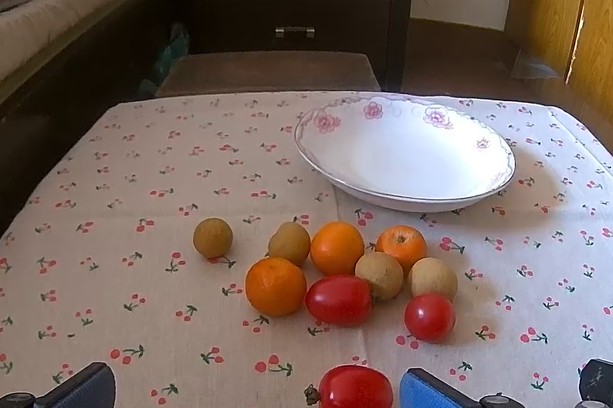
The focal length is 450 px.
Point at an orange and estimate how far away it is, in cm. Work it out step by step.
Position in the image: (336, 244)
Edges: (310, 248), (364, 248)
Size in the image = 364 - 310 = 54 px
True size ≈ 3.3 cm
Depth = focal length * true size / size in the image = 450 * 3.3 / 54 = 27.5 cm
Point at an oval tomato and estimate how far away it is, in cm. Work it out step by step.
Position in the image: (339, 300)
Edges: (305, 298), (371, 302)
Size in the image = sqrt((371 - 305)^2 + (302 - 298)^2) = 66 px
True size ≈ 3.7 cm
Depth = focal length * true size / size in the image = 450 * 3.7 / 66 = 25.2 cm
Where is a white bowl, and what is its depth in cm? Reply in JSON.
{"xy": [402, 152], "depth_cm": 38.0}
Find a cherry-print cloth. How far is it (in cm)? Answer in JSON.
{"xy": [571, 270], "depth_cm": 27.2}
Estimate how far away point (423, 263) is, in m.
0.255
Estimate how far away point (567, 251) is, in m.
0.286
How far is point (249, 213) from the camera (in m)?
0.330
